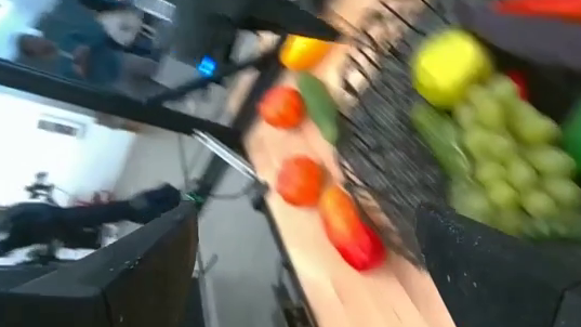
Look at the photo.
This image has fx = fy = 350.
A straight line from the surface at (48, 133) to the surface at (530, 234) would be 636 cm long.
The estimated distance from the surface at (479, 213) to the surface at (111, 186) is 636 cm.
The estimated depth of the surface at (479, 213) from the camera is 28 cm.
Of the surface at (18, 154) and the surface at (235, 256), the shallower in depth is the surface at (235, 256).
